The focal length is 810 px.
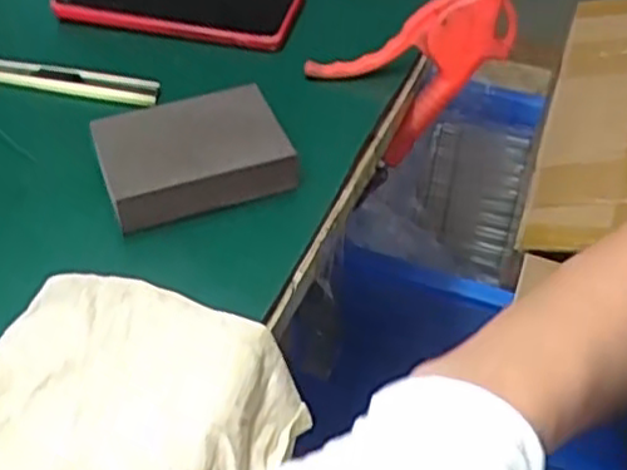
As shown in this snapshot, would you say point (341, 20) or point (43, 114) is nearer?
point (43, 114)

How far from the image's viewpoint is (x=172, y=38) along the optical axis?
0.512 m

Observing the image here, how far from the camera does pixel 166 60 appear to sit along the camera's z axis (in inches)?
20.00

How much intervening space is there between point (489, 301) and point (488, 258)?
0.105m

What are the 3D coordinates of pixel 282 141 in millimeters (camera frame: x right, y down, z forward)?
(-16, -48, 413)

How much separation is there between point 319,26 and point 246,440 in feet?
1.304

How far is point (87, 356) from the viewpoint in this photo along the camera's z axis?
33.7cm

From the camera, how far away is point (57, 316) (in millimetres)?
347

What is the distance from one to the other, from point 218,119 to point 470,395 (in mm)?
212

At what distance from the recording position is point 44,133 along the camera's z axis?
44.8 cm

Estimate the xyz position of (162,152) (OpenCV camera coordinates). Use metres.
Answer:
(-0.074, -0.041, 0.396)

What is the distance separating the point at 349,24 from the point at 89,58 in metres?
0.206

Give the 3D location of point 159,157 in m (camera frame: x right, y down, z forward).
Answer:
(-0.076, -0.038, 0.395)

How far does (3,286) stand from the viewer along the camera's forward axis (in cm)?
38.7

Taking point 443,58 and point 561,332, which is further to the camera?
point 443,58

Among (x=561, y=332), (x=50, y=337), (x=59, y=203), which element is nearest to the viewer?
(x=561, y=332)

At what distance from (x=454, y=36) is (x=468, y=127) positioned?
363 millimetres

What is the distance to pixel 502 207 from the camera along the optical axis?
0.795 m

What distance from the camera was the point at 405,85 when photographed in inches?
19.42

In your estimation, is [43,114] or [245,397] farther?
[43,114]

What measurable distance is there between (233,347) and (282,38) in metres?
0.220

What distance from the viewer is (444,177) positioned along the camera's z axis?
2.646ft

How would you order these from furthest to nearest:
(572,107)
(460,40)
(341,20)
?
1. (572,107)
2. (341,20)
3. (460,40)
